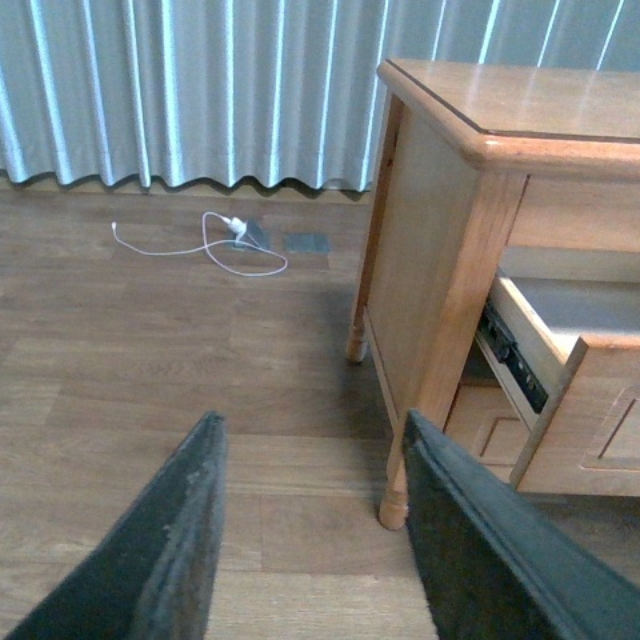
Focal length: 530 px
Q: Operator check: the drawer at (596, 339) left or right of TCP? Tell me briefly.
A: Right.
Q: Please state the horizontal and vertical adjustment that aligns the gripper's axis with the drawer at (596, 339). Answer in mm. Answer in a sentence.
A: Move the gripper 212 mm to the right and 110 mm down.
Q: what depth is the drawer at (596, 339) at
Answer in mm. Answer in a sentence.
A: Its depth is about 341 mm.
